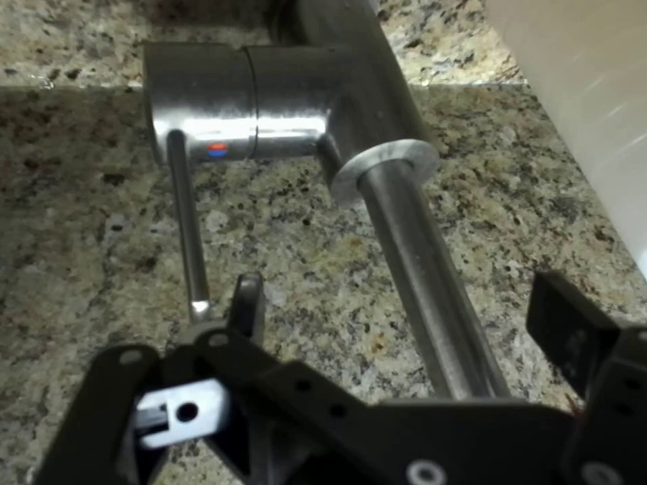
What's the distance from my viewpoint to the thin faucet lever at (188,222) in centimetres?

approximately 17.5 centimetres

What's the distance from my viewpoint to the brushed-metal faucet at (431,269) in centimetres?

approximately 18.4 centimetres

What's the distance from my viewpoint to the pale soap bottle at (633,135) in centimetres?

approximately 20.4 centimetres

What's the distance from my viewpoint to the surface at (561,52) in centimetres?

approximately 23.1 centimetres

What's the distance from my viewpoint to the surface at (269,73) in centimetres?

approximately 19.3 centimetres

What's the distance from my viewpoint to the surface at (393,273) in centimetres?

approximately 19.2 centimetres

